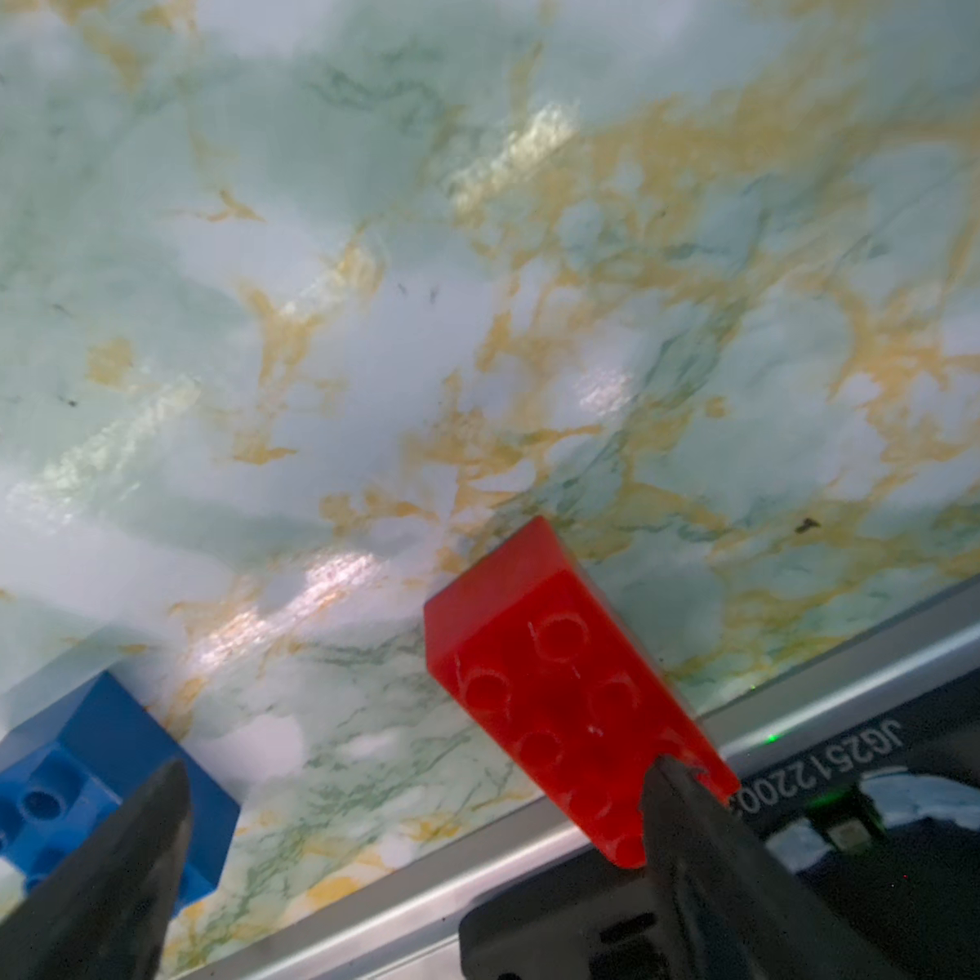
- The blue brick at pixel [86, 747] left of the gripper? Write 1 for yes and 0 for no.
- 1
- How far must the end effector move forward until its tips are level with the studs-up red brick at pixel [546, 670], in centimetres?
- 1.0 centimetres or so.
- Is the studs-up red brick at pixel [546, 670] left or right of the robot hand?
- My answer: right.
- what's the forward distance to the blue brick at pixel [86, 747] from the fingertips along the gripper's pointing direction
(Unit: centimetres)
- Approx. 1.3 centimetres.
